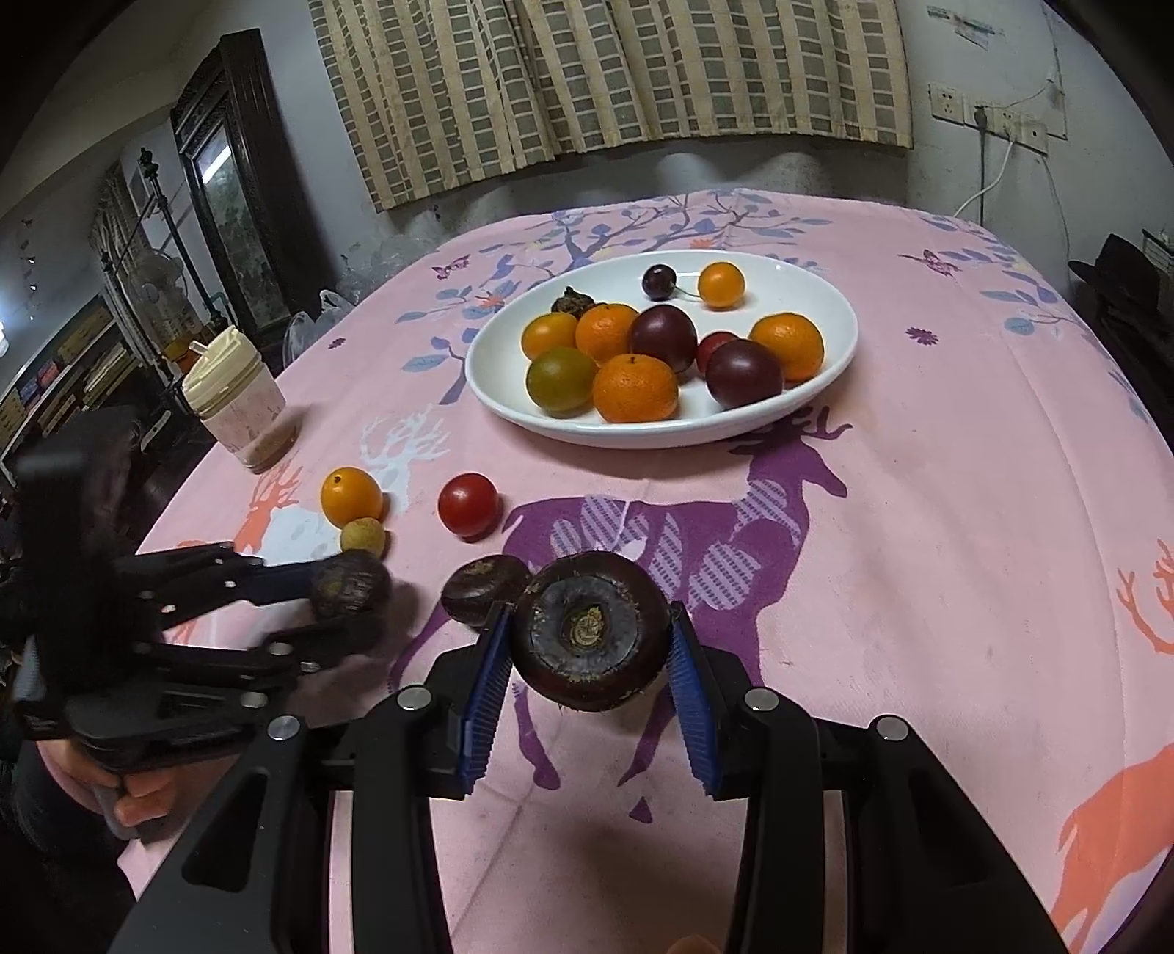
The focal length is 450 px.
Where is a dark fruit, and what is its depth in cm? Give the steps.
Location: (588, 630)
Endpoints: (534, 688), (647, 574)
Size in the image = sqrt((647 - 534)^2 + (688 - 574)^2) = 161 px
Physical size: about 4.2 cm
Depth = focal length * physical size / size in the image = 450 * 4.2 / 161 = 11.7 cm
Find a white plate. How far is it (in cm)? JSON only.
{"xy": [495, 365], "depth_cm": 29.3}
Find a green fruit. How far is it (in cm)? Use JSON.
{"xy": [560, 379], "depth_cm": 23.7}
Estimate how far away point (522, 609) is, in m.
0.116
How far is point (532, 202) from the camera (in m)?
1.016
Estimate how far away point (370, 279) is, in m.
1.101
